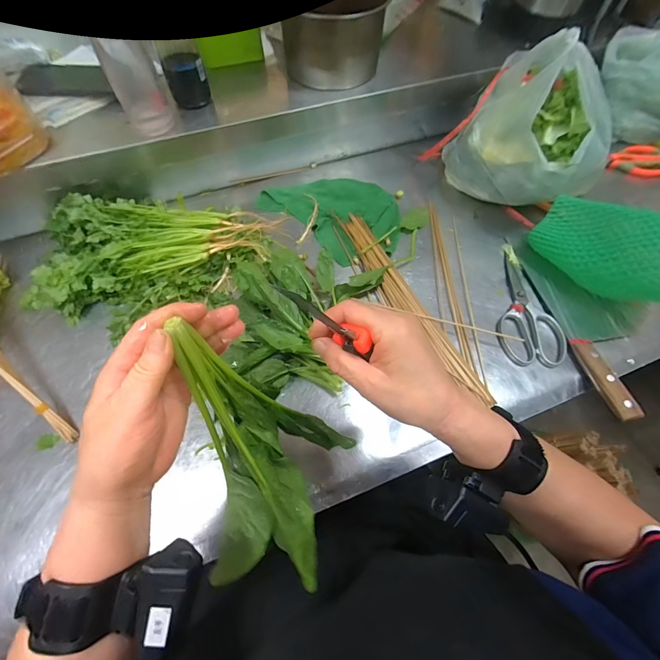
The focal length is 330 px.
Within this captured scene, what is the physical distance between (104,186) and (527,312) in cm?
74.3

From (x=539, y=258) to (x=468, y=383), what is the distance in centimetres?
28.3

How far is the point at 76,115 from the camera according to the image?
54.7 centimetres

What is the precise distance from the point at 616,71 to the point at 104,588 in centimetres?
117.9

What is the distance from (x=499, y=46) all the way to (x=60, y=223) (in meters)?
0.989

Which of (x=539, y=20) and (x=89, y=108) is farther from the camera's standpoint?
(x=539, y=20)

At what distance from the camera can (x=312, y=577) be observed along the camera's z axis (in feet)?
0.881

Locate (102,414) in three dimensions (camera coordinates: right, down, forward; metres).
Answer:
(-0.141, 0.052, 0.202)

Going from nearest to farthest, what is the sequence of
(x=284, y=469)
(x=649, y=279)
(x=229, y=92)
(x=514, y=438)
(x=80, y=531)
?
(x=80, y=531)
(x=514, y=438)
(x=284, y=469)
(x=649, y=279)
(x=229, y=92)

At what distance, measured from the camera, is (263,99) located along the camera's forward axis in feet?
2.304

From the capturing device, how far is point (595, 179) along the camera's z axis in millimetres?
636

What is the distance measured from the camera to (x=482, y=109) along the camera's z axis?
1.921 feet

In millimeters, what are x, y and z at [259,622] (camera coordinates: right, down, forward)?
(-64, 264, 295)

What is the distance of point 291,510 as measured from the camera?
11.33 inches

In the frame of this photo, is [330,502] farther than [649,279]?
No

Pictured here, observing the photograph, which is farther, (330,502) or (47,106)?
(47,106)

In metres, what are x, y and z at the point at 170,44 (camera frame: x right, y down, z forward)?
(-0.239, -0.428, 0.491)

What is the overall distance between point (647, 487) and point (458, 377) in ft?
3.595

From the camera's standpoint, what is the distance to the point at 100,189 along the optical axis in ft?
1.865

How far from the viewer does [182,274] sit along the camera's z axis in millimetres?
513

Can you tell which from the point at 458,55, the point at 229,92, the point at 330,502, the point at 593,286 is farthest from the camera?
the point at 458,55

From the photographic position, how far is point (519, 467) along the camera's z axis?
0.779 ft

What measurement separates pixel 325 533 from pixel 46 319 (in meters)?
0.520
